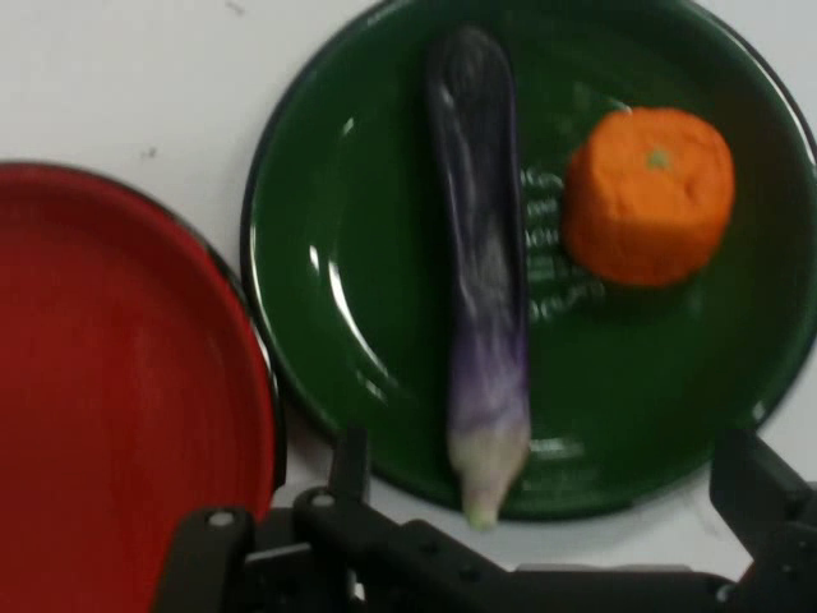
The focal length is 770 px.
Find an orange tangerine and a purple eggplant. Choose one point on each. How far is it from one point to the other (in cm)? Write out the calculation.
Orange tangerine: at (650, 193), depth ~ 26.9 cm
Purple eggplant: at (483, 281), depth ~ 28.6 cm
Gap in the image plane ~ 6.3 cm
Depth gap = 28.6 - 26.9 = 1.7 cm
Total distance = sqrt(gap in the image plane**2 + depth gap**2) = sqrt(6.3**2 + 1.7**2) = 6.5 cm
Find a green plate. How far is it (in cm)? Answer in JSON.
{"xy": [346, 321], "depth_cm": 31.6}
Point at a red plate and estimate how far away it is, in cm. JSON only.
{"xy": [115, 409], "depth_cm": 32.1}
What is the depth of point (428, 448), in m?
0.295
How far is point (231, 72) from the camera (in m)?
0.355
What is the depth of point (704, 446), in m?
0.283
